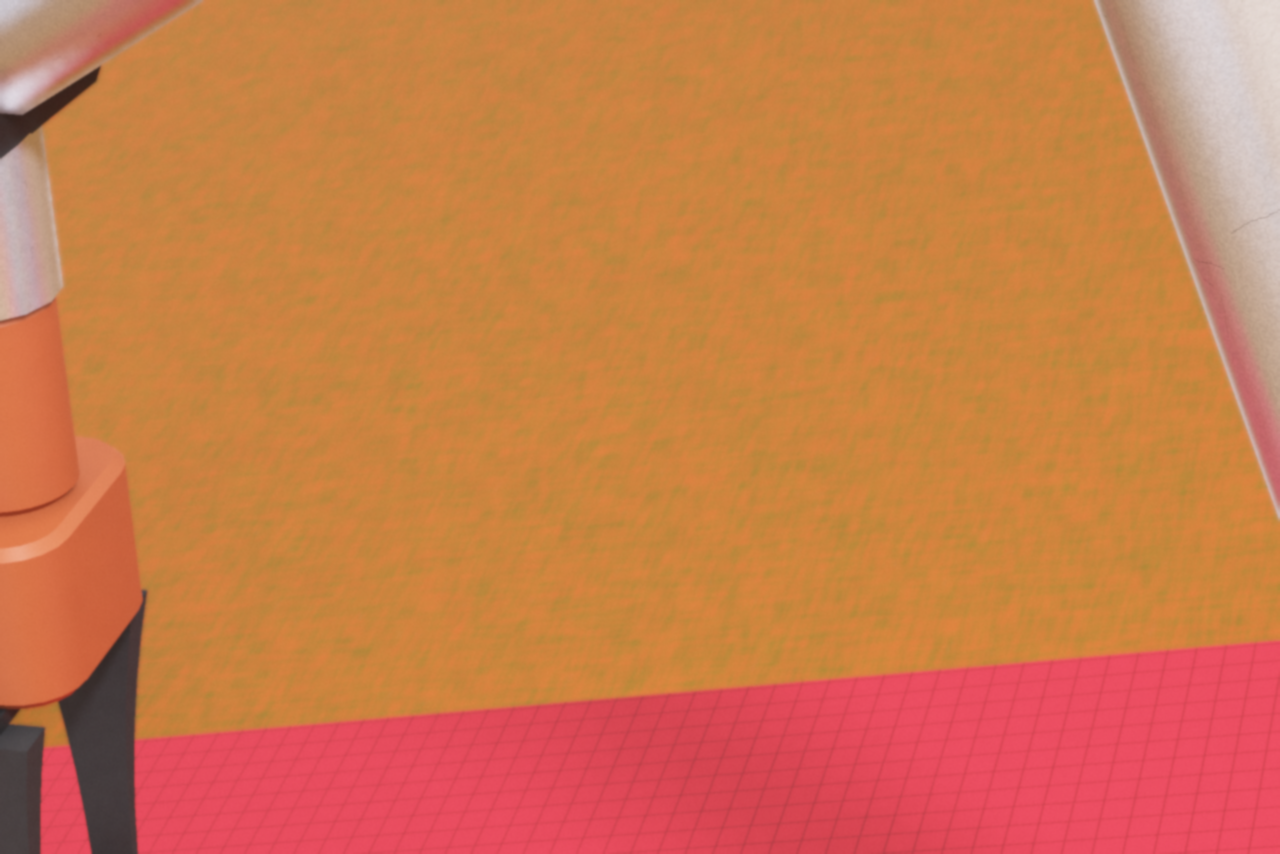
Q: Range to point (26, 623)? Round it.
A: It's 102 cm away.
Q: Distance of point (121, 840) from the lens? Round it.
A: Approximately 114 cm.
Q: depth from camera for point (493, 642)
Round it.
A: About 292 cm from the camera.
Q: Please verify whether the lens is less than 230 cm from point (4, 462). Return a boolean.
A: true
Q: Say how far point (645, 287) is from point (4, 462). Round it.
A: Roughly 241 cm in a straight line.
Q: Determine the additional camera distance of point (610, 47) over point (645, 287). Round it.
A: About 55 cm.
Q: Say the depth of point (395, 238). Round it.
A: Its depth is about 368 cm.
